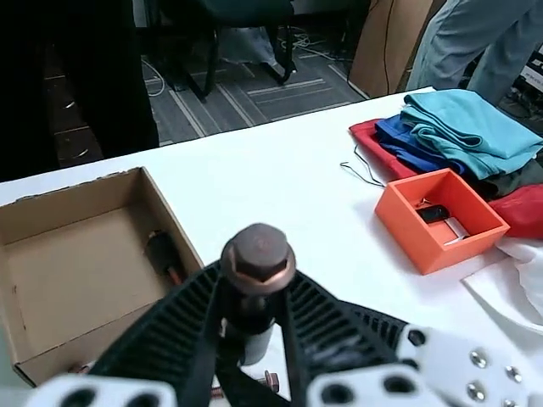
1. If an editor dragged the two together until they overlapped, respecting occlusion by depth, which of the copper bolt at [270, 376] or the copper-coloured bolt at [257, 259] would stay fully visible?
the copper-coloured bolt
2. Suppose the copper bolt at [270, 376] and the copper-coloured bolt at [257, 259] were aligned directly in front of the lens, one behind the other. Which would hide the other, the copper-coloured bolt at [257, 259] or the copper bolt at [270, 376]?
the copper-coloured bolt
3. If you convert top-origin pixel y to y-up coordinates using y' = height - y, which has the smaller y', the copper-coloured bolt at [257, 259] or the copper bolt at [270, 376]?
the copper bolt
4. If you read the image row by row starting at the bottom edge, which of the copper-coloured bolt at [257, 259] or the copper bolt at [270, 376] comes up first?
the copper bolt
